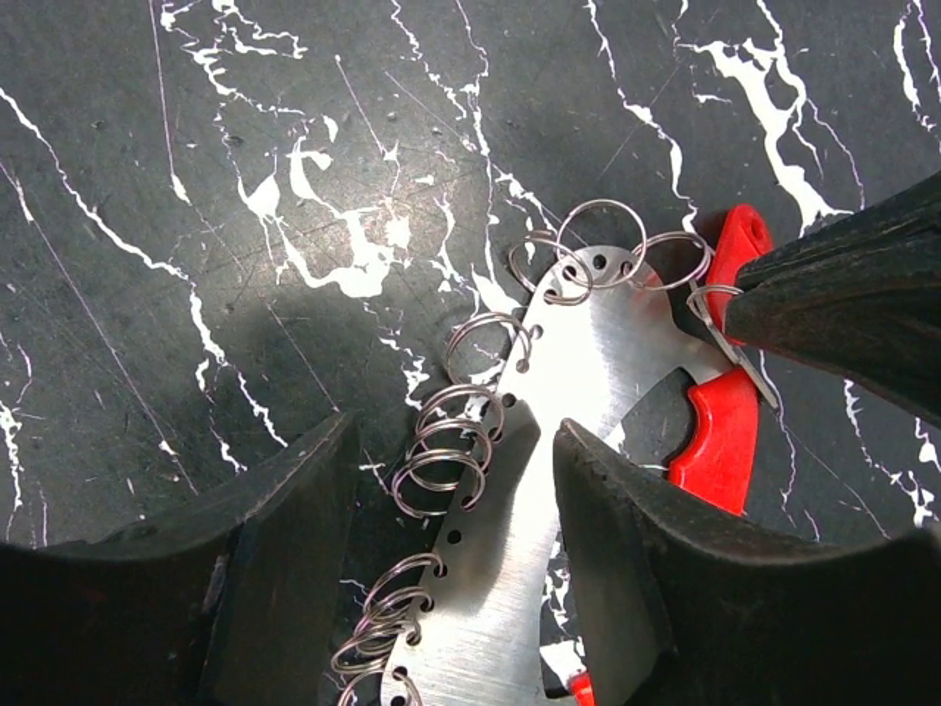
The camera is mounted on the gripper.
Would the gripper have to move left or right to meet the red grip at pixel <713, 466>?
Right.

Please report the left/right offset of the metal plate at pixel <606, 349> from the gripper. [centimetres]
Right: 4.3 centimetres.

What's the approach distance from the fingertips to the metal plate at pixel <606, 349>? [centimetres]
2.5 centimetres.

